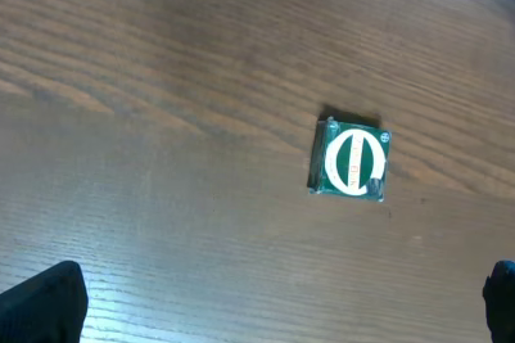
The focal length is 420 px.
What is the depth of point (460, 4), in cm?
42.8
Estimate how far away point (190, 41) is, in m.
0.350
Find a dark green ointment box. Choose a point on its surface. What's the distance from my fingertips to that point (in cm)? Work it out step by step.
Where the fingertips would meet: at (278, 286), depth ~ 9.5 cm
Dark green ointment box: at (351, 145), depth ~ 36.0 cm
Ahead = object depth - fingertip depth = 36.0 - 9.5 = 26.5 cm
Right of the fingertips ~ 6.0 cm
Down from the fingertips ~ -2.8 cm
Straight-line distance = sqrt(ahead**2 + right**2 + down**2) = sqrt(26.5**2 + 6.0**2 + (-2.8)**2) = 27.3 cm
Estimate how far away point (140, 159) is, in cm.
33.4
